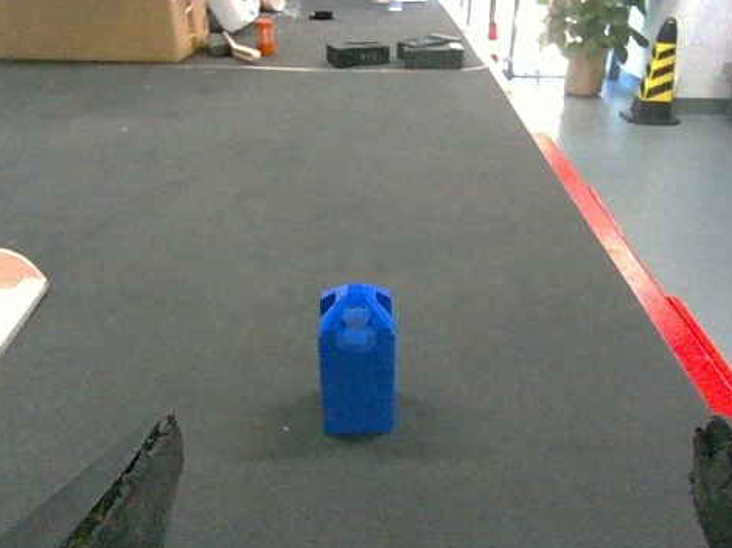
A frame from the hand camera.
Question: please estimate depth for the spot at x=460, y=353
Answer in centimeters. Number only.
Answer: 47.3

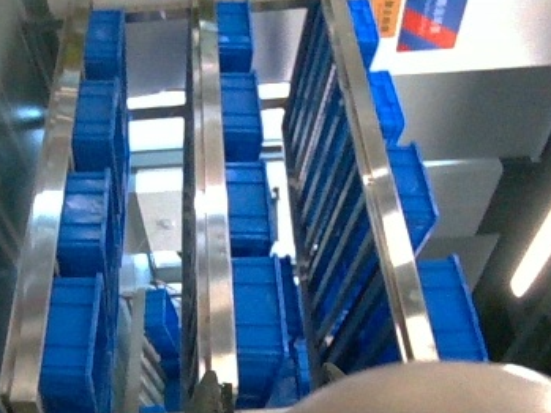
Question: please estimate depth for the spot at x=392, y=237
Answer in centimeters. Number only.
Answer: 193.0

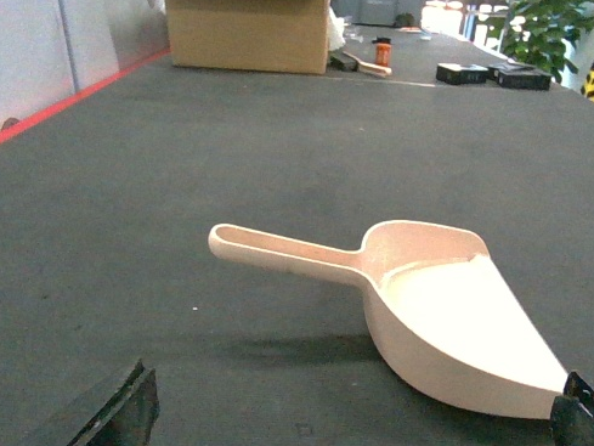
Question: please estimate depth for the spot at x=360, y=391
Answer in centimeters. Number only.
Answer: 35.5

